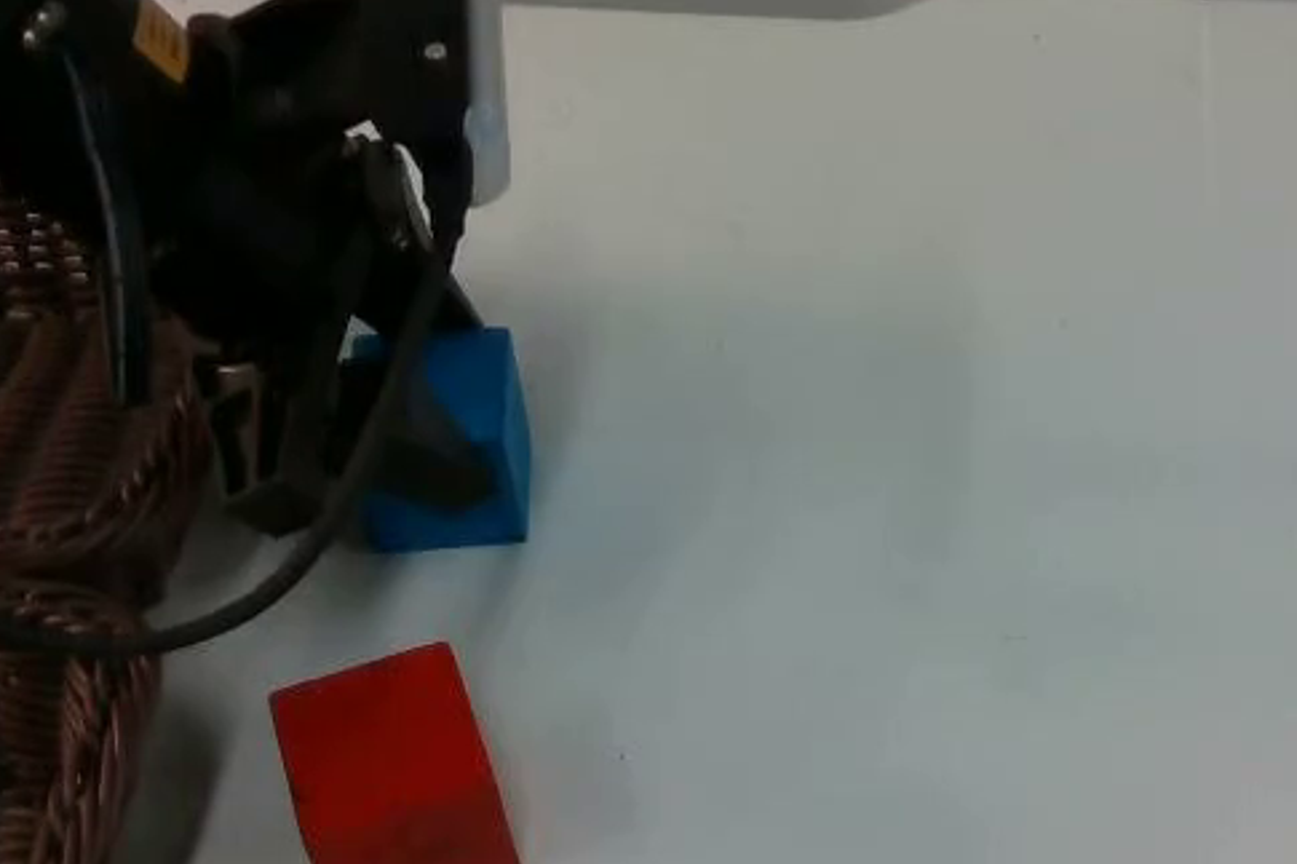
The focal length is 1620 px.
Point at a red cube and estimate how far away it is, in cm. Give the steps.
Location: (391, 785)
Edge pixels: (298, 819), (488, 755)
Apparent size = sqrt((488 - 298)^2 + (819 - 755)^2) = 200 px
Physical size ≈ 4.7 cm
Depth = focal length * physical size / apparent size = 1620 * 4.7 / 200 = 38.1 cm
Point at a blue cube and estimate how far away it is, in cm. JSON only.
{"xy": [480, 440], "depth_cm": 48.2}
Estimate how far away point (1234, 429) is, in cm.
54.5
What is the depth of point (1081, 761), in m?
0.459
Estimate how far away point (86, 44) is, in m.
0.359
